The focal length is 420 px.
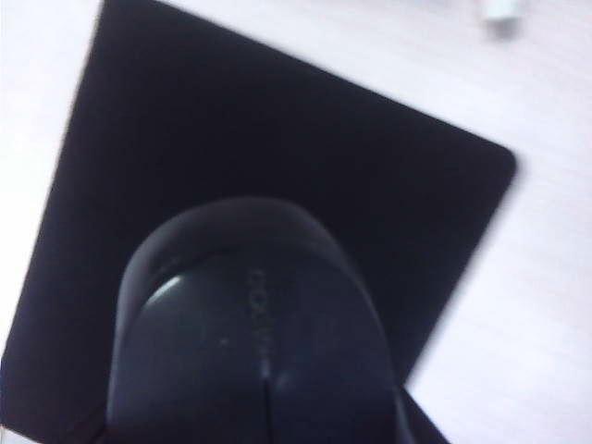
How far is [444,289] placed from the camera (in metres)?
0.176

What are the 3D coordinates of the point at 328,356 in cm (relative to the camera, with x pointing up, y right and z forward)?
(-2.6, 0.5, 8.1)

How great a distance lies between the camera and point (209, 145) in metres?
0.177

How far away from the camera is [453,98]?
0.164m

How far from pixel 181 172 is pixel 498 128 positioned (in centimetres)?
13.0

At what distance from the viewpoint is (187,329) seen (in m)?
0.076

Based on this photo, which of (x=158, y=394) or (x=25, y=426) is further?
(x=25, y=426)

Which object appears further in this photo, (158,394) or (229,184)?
(229,184)

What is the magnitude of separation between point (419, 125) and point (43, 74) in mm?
162

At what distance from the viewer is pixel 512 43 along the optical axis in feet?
0.519

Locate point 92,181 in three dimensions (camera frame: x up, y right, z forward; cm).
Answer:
(1.8, -9.3, 18.6)

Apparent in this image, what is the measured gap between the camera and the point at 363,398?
0.083 m

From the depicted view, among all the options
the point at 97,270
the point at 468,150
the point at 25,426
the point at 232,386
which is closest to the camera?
the point at 232,386

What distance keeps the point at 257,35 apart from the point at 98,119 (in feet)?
0.253

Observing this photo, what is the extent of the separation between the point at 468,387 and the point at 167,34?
0.641ft

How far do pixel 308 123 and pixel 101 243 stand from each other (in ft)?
0.353

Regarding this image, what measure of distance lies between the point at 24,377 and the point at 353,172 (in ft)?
0.628

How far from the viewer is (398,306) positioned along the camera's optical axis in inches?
7.05

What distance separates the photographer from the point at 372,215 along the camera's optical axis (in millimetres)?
174

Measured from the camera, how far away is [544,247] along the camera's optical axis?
169 millimetres

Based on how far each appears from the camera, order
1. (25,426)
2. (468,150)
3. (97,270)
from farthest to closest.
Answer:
(25,426) > (97,270) > (468,150)

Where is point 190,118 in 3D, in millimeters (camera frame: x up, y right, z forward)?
(44, -48, 176)
